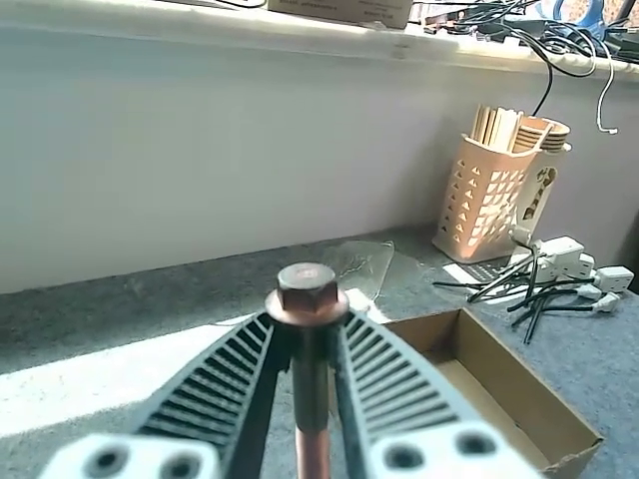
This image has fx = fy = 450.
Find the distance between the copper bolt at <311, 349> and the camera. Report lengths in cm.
Looks like 11.7 centimetres.

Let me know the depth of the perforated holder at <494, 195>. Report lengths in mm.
Somewhere near 567 millimetres.

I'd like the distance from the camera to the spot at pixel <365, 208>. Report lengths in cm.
About 62.4 centimetres from the camera.

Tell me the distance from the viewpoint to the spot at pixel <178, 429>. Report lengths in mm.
83 millimetres from the camera.

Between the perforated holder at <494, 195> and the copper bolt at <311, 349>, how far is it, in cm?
They're about 50.8 centimetres apart.

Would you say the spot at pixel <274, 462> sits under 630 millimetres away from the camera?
Yep

